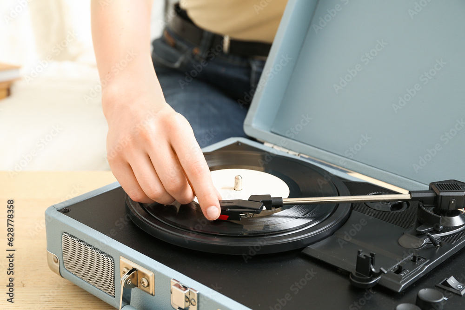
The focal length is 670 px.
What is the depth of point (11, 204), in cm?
80.7
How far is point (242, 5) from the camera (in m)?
1.00
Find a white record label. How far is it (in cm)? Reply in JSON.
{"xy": [249, 184], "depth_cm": 70.7}
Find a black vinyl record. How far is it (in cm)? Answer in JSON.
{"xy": [254, 227], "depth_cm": 62.9}
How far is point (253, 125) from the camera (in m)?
0.86
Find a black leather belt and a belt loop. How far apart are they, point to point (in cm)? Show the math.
Black leather belt: pixel (217, 40), depth ≈ 104.3 cm
Belt loop: pixel (205, 44), depth ≈ 104.9 cm
Difference across the image ≈ 1.9 cm
Depth difference = 104.9 - 104.3 = 0.6 cm
Straight-line distance = √(difference across the image² + depth difference²) = √(1.9² + 0.6²) = 2.0 cm
